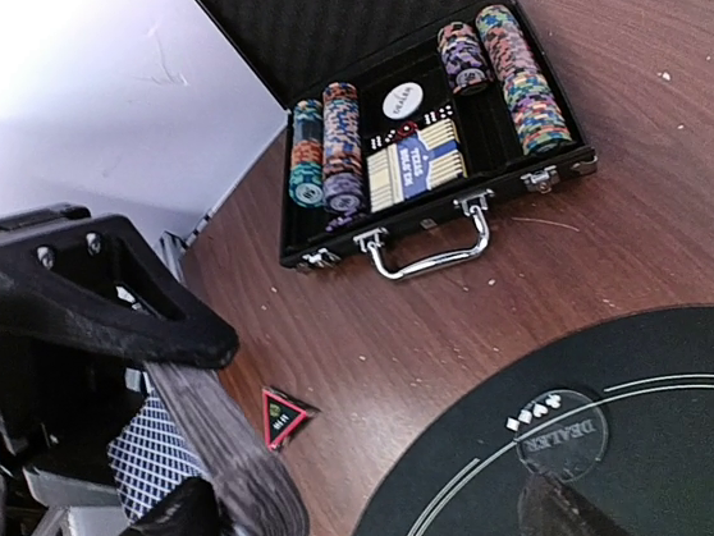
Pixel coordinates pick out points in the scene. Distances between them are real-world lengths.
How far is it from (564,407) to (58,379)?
0.280 metres

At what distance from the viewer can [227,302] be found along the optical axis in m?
0.499

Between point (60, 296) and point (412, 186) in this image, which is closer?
point (60, 296)

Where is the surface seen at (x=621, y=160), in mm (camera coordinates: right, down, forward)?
(203, -83, 284)

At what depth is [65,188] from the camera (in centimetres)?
52.4

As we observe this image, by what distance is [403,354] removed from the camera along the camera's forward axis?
1.124 ft

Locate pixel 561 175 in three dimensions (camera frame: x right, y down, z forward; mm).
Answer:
(154, -70, 298)

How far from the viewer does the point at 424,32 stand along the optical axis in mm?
404

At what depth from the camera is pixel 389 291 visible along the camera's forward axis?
1.218 feet

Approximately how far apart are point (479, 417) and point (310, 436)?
0.516ft

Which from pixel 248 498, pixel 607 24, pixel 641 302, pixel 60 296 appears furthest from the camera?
pixel 607 24

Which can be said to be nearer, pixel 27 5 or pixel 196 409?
pixel 196 409

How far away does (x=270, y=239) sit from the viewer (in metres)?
0.489

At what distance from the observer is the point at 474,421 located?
0.288 m

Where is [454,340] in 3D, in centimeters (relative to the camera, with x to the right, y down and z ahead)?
(7.4, 5.5, 32.0)

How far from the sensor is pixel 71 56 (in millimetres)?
415

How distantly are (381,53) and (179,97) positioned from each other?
283 mm

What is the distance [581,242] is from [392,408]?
193 mm

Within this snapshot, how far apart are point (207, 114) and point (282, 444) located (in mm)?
443

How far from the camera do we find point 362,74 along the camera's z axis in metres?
0.442

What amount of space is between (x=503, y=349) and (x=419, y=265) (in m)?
0.099

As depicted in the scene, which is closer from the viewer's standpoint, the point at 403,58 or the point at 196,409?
the point at 196,409

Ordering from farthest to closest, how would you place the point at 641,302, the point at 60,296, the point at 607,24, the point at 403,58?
the point at 403,58 → the point at 607,24 → the point at 641,302 → the point at 60,296
